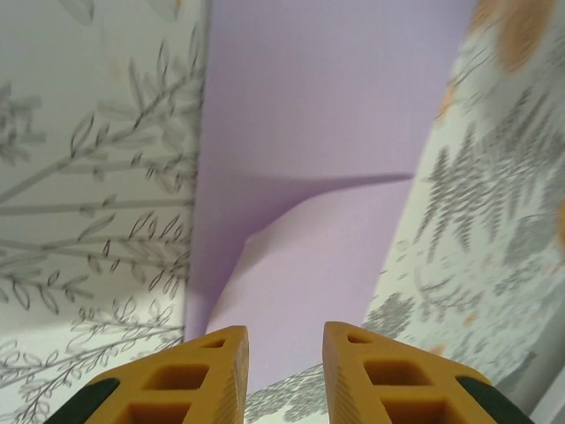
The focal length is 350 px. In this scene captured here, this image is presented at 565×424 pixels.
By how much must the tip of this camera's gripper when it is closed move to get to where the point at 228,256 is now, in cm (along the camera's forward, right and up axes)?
(1.6, -1.8, 2.1)

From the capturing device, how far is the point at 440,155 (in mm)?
152

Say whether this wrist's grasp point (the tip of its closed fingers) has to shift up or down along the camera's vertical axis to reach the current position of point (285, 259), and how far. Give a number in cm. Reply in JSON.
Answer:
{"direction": "up", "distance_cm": 1.8}

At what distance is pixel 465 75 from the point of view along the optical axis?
0.137 m

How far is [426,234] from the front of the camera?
0.176 m

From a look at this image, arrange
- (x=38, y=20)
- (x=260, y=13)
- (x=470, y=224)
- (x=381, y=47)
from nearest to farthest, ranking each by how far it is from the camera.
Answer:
(x=38, y=20) < (x=260, y=13) < (x=381, y=47) < (x=470, y=224)

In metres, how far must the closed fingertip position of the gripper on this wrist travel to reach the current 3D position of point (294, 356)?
0.071

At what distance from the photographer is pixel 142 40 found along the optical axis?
0.071 meters

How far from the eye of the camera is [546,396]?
0.599m

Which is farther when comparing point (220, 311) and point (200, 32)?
point (220, 311)

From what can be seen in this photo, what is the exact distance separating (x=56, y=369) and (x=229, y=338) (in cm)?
5.2

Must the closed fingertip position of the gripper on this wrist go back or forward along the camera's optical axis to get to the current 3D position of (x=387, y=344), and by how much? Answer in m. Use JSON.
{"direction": "back", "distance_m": 0.017}

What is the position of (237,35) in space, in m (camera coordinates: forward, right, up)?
(0.081, -0.010, 0.041)

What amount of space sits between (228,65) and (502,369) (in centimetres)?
57.0

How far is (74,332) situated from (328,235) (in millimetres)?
87

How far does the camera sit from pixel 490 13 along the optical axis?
0.422 ft

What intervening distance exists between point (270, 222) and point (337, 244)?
0.122ft

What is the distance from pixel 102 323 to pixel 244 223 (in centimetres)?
4.8

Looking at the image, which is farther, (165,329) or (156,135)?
(165,329)

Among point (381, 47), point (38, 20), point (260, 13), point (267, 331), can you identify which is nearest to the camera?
point (38, 20)

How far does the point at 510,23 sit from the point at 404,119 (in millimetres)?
63

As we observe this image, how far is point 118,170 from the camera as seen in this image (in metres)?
0.080

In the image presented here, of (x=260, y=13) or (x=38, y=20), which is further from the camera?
(x=260, y=13)

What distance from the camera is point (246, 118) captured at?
0.302ft

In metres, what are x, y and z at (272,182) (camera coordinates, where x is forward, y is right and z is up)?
(0.106, -0.002, 0.009)

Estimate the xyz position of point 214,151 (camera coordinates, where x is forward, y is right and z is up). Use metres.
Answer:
(0.091, -0.017, 0.016)

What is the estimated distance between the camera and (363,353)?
72 mm
